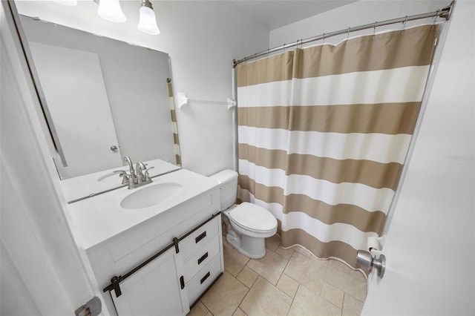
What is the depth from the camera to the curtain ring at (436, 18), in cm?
85.6
